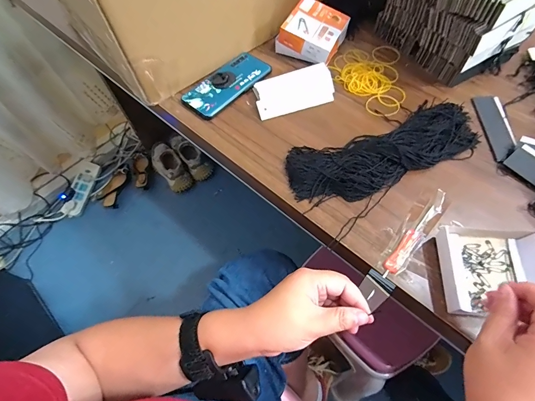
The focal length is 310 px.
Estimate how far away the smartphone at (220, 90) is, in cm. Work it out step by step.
Edges: (192, 110), (258, 58)
True span parallel to the image plane: about 14.7 cm
Span in the image = sqrt((258 - 192)^2 + (110 - 58)^2) = 84 px
Depth = focal length * true span / span in the image = 310 * 14.7 / 84 = 54.2 cm
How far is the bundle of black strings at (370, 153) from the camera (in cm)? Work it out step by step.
Edges: (289, 187), (469, 124)
True span parallel to the image plane: about 27.2 cm
Span in the image = sqrt((469 - 289)^2 + (187 - 124)^2) = 191 px
Depth = focal length * true span / span in the image = 310 * 27.2 / 191 = 44.1 cm
